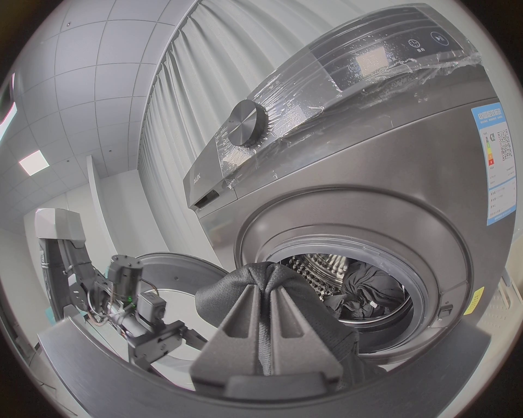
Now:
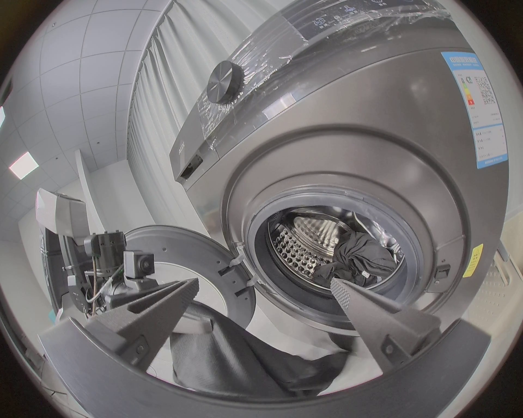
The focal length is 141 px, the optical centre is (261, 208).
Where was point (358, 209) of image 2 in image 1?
[374, 262]
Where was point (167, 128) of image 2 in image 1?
[181, 148]
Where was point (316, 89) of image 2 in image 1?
[342, 148]
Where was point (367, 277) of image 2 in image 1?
[375, 307]
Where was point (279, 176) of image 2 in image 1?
[297, 223]
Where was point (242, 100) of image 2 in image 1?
[266, 147]
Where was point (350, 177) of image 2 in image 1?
[366, 231]
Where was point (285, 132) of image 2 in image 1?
[306, 186]
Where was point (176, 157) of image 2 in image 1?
[190, 186]
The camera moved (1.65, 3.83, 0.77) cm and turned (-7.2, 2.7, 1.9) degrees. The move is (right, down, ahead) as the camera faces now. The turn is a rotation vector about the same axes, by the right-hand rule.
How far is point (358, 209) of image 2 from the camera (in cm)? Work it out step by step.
Same point in image 1: (374, 262)
Lens distortion: too large to triangulate
Depth ≈ 13.8 cm
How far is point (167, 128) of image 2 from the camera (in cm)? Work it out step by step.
Same point in image 1: (181, 148)
Lens distortion: too large to triangulate
Depth ≈ 113.9 cm
